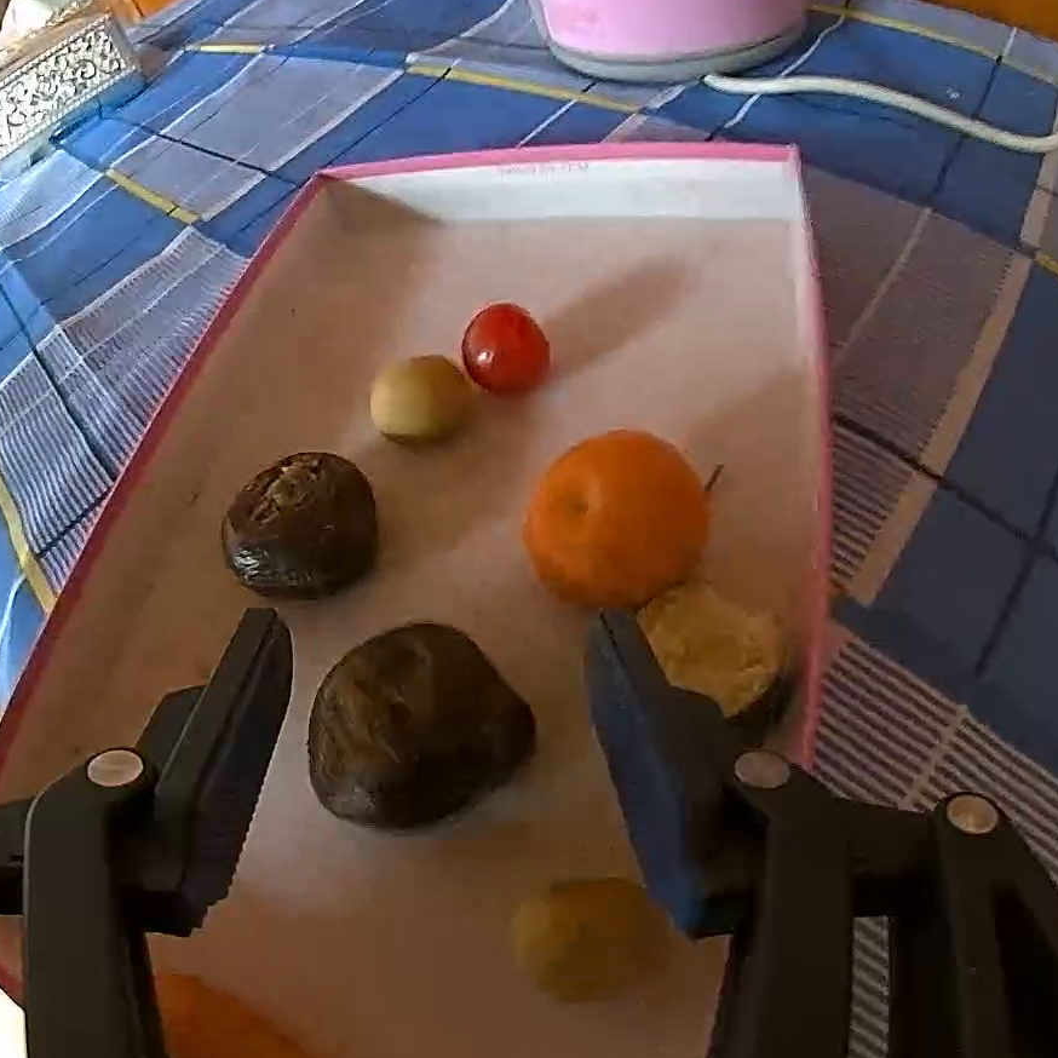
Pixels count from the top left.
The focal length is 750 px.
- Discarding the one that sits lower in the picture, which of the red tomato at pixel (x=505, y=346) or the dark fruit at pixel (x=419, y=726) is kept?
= the red tomato
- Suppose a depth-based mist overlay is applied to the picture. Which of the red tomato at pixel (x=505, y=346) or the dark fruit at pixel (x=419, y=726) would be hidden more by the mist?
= the red tomato
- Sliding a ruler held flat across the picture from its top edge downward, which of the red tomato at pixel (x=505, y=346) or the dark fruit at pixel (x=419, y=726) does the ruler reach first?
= the red tomato
